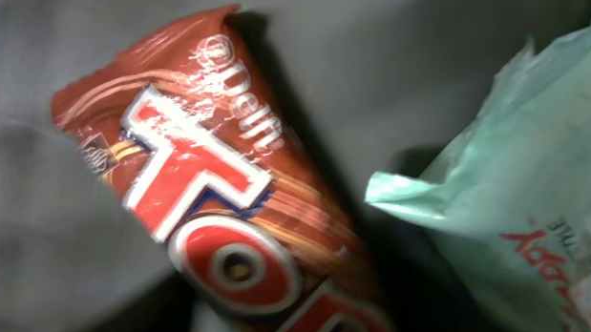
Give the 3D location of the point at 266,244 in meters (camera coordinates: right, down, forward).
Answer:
(-0.006, 0.017, 0.067)

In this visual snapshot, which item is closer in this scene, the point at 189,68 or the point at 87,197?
the point at 189,68

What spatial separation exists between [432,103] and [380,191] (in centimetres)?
3.2

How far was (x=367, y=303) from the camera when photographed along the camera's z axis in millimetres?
71

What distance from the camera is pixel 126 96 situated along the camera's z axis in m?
0.066

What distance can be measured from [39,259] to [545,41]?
0.153 metres

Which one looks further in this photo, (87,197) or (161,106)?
(87,197)

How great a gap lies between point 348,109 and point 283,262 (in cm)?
4.1

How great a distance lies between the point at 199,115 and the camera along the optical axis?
0.207 feet

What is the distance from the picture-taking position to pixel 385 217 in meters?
0.087

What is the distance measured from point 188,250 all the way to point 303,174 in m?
0.030

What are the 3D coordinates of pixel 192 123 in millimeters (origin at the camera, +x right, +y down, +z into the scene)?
(-21, -9, 63)

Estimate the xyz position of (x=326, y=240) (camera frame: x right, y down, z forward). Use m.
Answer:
(0.007, 0.017, 0.069)

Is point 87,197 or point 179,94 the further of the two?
point 87,197

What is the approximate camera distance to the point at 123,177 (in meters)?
0.068

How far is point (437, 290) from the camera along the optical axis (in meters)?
0.075

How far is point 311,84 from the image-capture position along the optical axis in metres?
0.078

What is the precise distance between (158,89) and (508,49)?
0.082 m

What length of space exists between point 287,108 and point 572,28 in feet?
0.229

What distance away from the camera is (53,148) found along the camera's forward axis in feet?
0.279

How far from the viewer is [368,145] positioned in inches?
3.24
